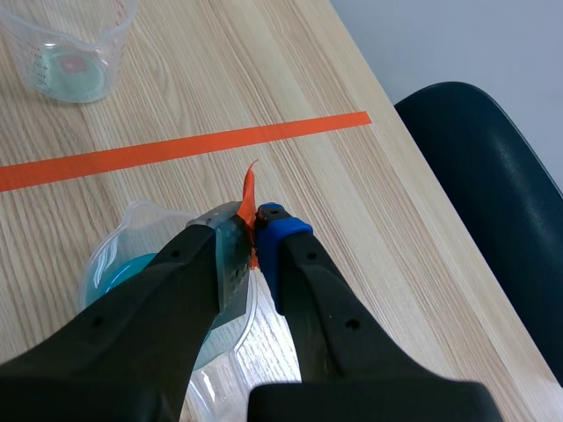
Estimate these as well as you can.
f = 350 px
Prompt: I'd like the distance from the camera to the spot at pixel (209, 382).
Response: I'd say 0.25 m.

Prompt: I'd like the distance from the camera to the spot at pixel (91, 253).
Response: I'd say 0.25 m.

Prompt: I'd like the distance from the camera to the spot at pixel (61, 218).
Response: I'd say 0.25 m.

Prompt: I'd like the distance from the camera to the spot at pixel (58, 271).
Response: I'd say 0.24 m.

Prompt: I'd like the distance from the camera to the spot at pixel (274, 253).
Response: I'd say 0.11 m.

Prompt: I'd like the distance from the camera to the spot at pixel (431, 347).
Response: I'd say 0.36 m.

